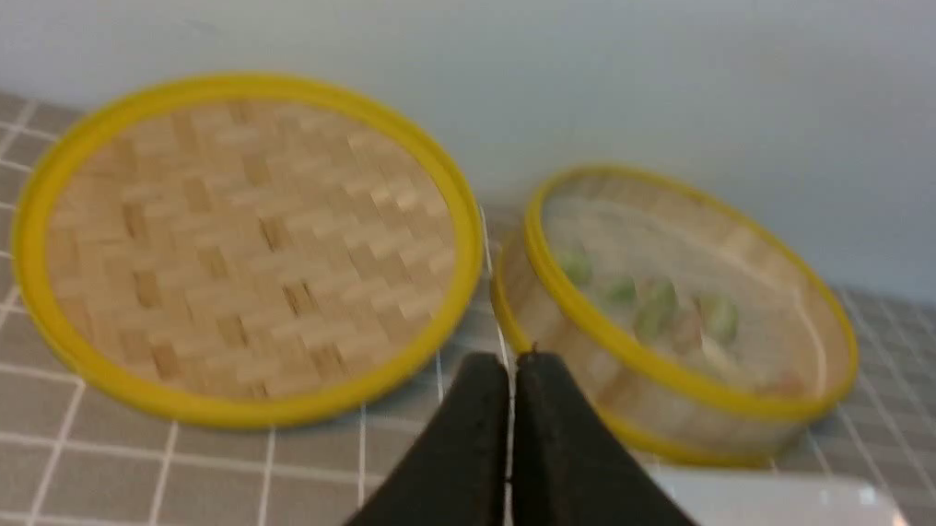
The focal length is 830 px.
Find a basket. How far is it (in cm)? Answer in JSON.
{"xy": [247, 234], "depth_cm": 50.8}
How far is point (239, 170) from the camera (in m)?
0.533
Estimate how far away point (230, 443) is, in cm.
42.1
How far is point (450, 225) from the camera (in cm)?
53.0
